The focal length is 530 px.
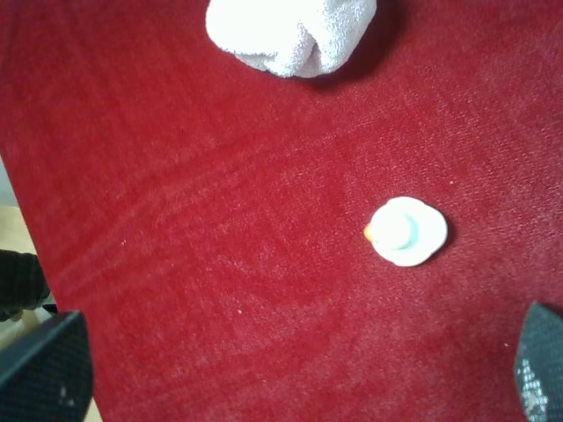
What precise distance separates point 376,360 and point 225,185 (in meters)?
0.169

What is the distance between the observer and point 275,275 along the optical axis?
395mm

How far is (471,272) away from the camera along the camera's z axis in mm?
363

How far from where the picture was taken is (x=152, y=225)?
425 mm

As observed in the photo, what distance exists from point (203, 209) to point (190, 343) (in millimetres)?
101

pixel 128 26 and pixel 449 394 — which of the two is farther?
pixel 128 26

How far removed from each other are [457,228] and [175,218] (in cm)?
21.1

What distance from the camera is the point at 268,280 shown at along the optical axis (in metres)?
0.396

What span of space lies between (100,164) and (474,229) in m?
0.296

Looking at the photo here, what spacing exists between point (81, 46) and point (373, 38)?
25.2cm

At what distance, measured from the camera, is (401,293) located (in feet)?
1.221

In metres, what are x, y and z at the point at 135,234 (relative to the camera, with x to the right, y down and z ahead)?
(-0.115, 0.021, 0.427)

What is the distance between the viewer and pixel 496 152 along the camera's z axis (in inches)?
14.56

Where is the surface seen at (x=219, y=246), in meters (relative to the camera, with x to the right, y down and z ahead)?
(-0.047, 0.030, 0.409)

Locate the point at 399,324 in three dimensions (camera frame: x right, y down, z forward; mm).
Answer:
(82, 80, 369)

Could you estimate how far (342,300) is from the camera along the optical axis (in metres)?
0.381

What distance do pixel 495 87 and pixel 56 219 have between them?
354 millimetres

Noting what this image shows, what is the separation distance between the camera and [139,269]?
0.421 m

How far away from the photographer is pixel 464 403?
350 mm

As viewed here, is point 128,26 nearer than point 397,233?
No
